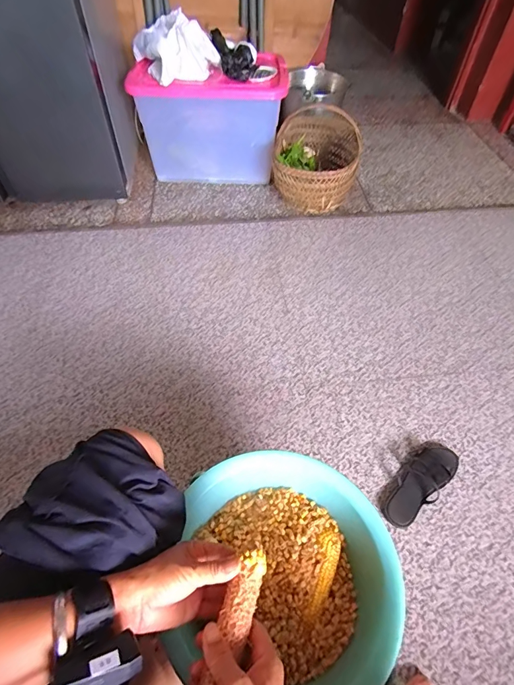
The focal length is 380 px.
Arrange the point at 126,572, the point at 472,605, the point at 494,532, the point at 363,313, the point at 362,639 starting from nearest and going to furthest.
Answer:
the point at 126,572, the point at 362,639, the point at 472,605, the point at 494,532, the point at 363,313

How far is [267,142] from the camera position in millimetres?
1544

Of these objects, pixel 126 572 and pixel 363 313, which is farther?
pixel 363 313

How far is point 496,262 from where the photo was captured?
1.375 meters

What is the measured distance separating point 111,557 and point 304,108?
1.712 metres

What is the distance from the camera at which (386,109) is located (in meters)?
2.219

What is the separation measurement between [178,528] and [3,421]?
0.719 meters

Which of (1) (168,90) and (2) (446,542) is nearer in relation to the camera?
(2) (446,542)

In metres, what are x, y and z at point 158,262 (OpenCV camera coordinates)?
(-0.352, -0.286, 1.347)

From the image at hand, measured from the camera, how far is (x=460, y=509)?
859 mm

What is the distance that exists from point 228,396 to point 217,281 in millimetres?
454

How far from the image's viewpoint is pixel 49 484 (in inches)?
17.58

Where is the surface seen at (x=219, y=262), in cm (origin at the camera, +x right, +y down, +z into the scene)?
(-13.4, -28.7, 135.1)

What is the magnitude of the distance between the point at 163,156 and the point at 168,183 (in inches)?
4.41

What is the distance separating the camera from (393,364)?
110.1 centimetres

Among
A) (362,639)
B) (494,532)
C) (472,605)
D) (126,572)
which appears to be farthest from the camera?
(494,532)

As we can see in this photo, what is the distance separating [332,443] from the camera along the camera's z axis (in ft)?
3.121

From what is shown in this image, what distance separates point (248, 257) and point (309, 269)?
0.229 metres

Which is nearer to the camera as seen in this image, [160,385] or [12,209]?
[160,385]

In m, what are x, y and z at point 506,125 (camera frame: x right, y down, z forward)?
(1.337, -1.164, 2.012)

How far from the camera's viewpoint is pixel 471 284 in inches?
51.51

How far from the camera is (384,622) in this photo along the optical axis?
483mm

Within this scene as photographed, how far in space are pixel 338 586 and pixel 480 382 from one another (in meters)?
0.764
